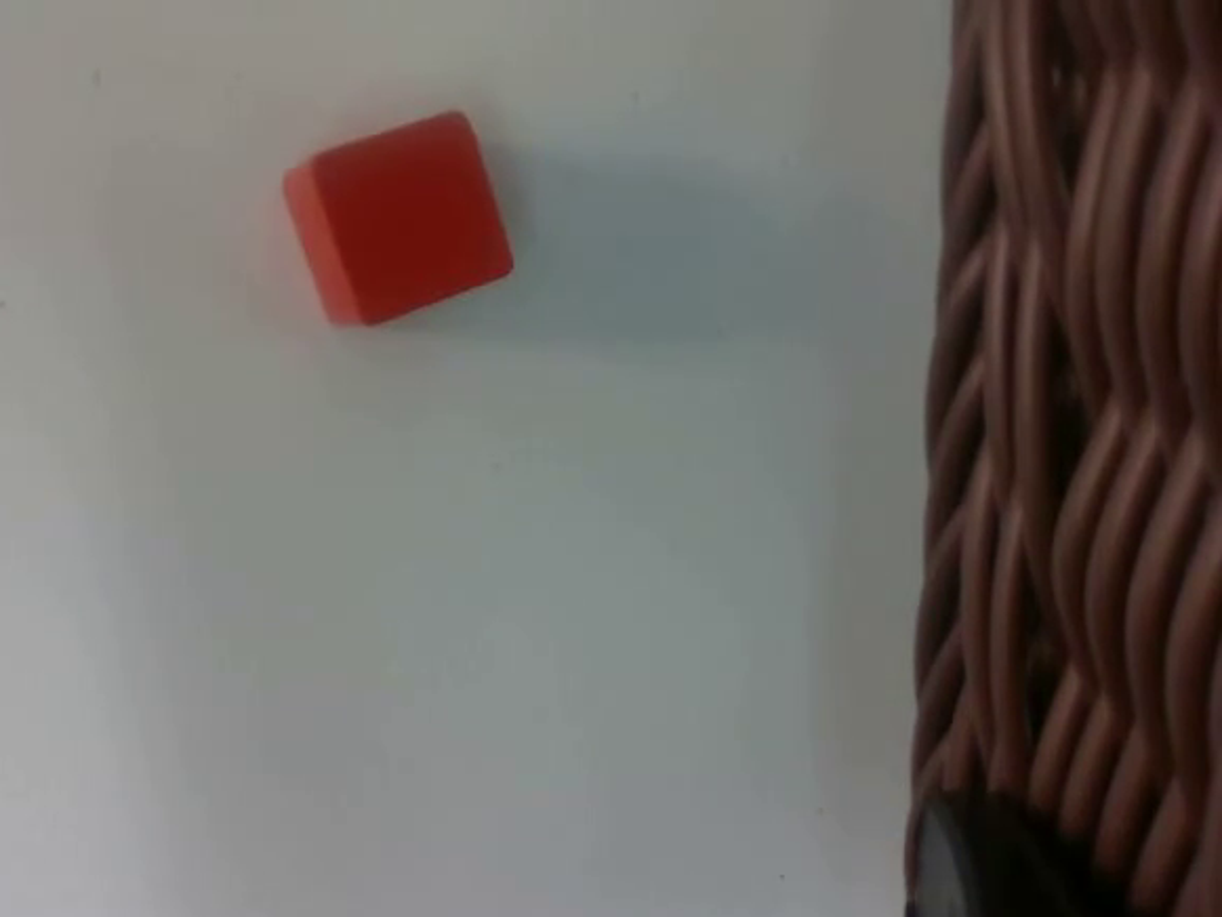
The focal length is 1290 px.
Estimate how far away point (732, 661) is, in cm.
29.1
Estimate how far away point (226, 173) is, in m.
0.236
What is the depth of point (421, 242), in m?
0.221
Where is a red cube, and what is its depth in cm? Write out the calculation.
Position in the image: (398, 217)
Endpoints: (304, 253), (494, 190)
Size in pixels = sqrt((494 - 304)^2 + (253 - 190)^2) = 200 px
True size: about 3.7 cm
Distance = focal length * true size / size in pixels = 1290 * 3.7 / 200 = 23.9 cm
